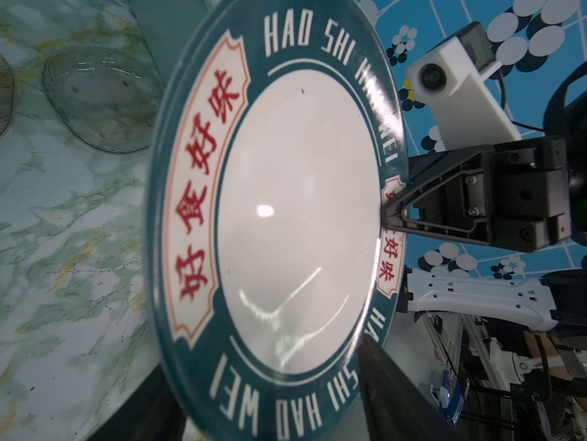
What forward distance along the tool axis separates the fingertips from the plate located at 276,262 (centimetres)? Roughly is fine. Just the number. 2
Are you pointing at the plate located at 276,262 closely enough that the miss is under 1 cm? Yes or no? no
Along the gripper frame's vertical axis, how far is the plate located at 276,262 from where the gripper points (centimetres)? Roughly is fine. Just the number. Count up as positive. 2
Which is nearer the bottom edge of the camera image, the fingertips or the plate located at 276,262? the fingertips
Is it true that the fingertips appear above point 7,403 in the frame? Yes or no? yes
